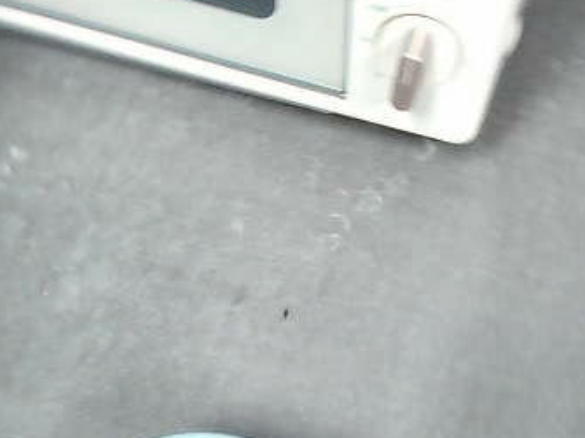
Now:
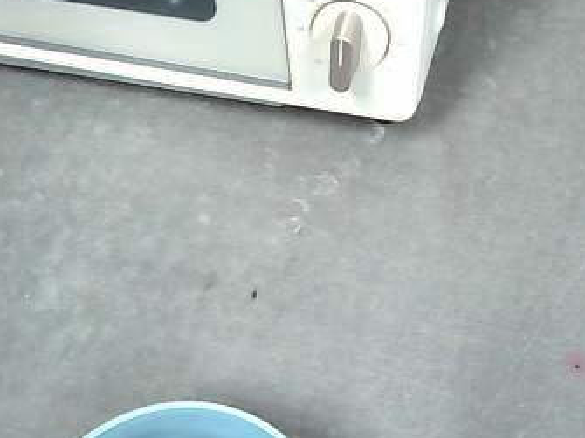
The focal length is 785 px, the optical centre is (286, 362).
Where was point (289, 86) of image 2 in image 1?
[342, 95]
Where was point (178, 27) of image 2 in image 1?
[231, 20]
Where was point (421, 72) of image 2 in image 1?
[488, 96]
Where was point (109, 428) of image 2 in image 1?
out of view
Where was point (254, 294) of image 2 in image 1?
[285, 312]
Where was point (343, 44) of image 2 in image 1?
[411, 62]
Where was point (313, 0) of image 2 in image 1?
[383, 11]
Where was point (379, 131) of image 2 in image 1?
[430, 148]
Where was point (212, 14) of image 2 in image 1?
[269, 12]
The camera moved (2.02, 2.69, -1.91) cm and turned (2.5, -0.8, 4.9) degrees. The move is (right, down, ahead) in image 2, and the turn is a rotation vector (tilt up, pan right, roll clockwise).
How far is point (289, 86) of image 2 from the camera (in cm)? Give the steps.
In image 1: (342, 95)
Lens distortion: small
Corrected for the turn = (342, 95) rotated by (-2.5, 0.8, -4.9) degrees = (331, 128)
Shift in x = 331 - 289 = 42 px
Pixels from centre = 331 - 286 = 45 px
Depth = (focal length * move right - pixels from centre * move ahead) / shift = (785 * 2.02 - 45 * (-1.91)) / 42 = (1585.7 - (-85.95)) / 42 = 1671.65 / 42 = 39.8 cm
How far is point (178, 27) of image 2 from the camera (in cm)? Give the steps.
In image 1: (231, 20)
Lens distortion: small
Corrected for the turn = (231, 20) rotated by (-2.5, 0.8, -4.9) degrees = (216, 66)
Shift in y = 66 - 27 = 39 px
Pixels from centre = 66 - 362 = -296 px
Depth = (focal length * move down - pixels from centre * move ahead) / shift = (785 * 2.69 - (-296) * (-1.91)) / 39 = (2111.65 - 565.36) / 39 = 1546.29 / 39 = 39.6 cm
